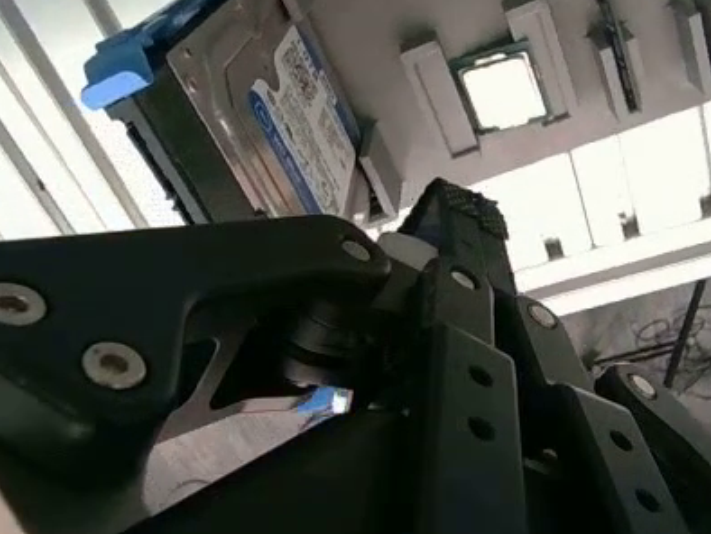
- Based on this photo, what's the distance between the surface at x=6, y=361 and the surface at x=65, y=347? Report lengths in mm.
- 6mm.
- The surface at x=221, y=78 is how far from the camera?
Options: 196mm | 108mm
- 196mm
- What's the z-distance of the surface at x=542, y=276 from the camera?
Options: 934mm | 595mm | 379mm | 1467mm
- 379mm
